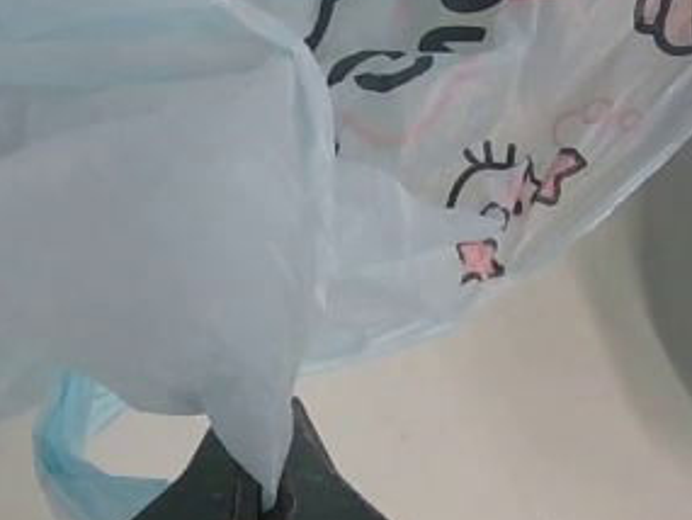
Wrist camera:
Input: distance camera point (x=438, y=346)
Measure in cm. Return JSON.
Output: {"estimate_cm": 34}
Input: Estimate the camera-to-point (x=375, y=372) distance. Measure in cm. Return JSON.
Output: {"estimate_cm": 33}
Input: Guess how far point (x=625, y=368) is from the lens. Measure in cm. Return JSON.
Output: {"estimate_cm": 35}
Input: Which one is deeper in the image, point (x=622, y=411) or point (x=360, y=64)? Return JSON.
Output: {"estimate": "point (x=622, y=411)"}
